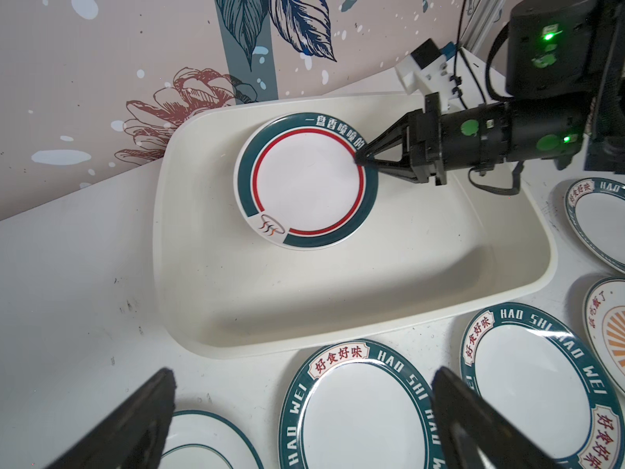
[request] which way should the gripper go, right or left, to give the plastic bin at 334,292 more room? Format: JSON
[reply] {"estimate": "left"}
[request] In image coordinates, must the plastic bin at 334,292 move up or down to reach the white plate at 306,181? Format: JSON
[reply] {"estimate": "up"}
[request] gripper close to the white plate at 306,181: should it move right or left to line up? Format: JSON
[reply] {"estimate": "right"}
